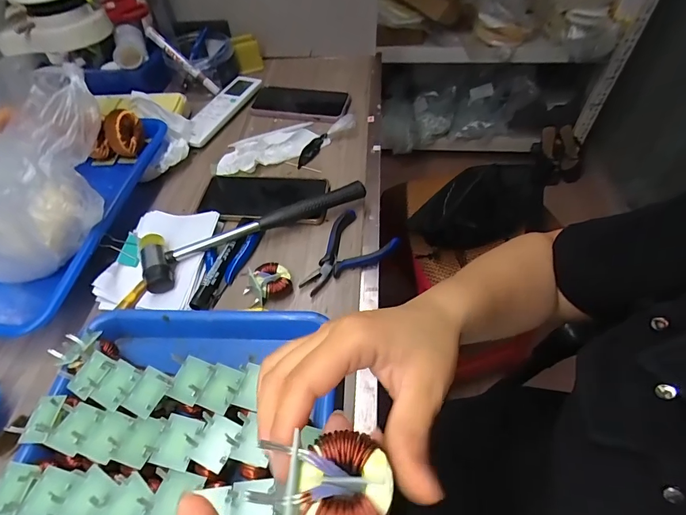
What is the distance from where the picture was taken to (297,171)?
52.7 centimetres

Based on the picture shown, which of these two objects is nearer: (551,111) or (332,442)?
(332,442)

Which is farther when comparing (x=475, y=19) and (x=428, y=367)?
(x=475, y=19)

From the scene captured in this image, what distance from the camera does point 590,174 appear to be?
152.6 centimetres

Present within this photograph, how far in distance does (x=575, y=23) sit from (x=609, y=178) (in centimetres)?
62.8

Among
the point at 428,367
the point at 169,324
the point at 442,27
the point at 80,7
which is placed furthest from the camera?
the point at 442,27

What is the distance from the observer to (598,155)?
1.479 metres

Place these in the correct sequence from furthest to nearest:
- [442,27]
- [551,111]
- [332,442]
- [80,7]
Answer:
1. [551,111]
2. [442,27]
3. [80,7]
4. [332,442]

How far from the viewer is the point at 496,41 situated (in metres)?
1.232

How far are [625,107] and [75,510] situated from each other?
5.792 feet

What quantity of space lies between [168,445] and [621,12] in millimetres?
1572

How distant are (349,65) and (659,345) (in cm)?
68.1

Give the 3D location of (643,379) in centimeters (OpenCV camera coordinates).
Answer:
(16.0, 6.5, 20.0)

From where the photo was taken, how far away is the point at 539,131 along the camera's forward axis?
4.842 ft

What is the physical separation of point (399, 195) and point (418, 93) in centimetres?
100.5

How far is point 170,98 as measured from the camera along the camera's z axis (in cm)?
59.8

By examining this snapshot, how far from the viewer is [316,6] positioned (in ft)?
2.529

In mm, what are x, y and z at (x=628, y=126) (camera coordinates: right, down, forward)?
(1062, -487, 1401)

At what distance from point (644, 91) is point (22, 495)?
1.784m

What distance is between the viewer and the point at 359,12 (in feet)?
2.618

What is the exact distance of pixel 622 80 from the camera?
129.6 centimetres

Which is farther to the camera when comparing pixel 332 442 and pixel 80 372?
pixel 80 372

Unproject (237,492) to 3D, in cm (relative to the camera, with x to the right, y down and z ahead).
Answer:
(-7.5, 16.6, 26.6)
